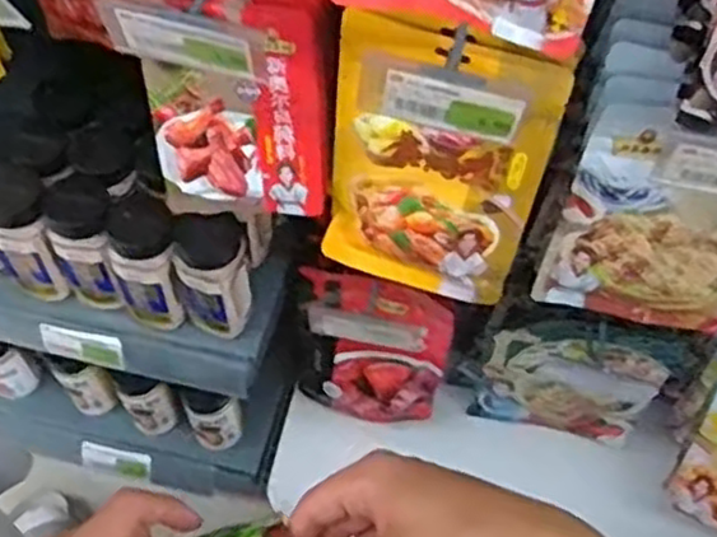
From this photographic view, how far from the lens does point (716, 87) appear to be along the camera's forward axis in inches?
17.57

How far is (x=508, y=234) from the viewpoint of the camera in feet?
2.090

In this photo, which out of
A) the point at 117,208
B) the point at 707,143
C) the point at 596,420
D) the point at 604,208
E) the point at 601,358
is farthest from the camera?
the point at 596,420

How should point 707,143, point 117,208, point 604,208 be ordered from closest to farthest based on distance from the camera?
point 707,143
point 604,208
point 117,208

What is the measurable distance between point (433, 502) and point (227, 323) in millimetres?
458

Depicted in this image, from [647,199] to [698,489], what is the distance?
403 mm

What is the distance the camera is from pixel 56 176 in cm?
75.8

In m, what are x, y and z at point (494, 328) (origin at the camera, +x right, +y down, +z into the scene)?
(0.139, 0.062, 0.849)

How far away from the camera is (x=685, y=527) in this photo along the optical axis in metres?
1.067

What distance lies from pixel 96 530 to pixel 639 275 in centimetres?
43.5

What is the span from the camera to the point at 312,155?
0.633 m

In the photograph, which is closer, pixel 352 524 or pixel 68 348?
pixel 352 524

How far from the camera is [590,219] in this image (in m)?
0.618

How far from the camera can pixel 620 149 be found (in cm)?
56.5

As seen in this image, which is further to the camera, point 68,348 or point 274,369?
point 274,369

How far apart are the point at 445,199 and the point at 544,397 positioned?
1.244 feet

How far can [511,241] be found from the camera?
63.9 centimetres

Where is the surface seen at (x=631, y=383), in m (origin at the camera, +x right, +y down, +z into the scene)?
(0.280, 0.118, 0.853)

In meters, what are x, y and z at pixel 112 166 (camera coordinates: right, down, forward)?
(-0.224, -0.093, 0.764)

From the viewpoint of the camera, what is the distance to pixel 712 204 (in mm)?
589

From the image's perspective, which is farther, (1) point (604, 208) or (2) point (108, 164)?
(2) point (108, 164)

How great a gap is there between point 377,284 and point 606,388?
0.269m

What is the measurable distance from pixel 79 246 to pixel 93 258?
0.053ft
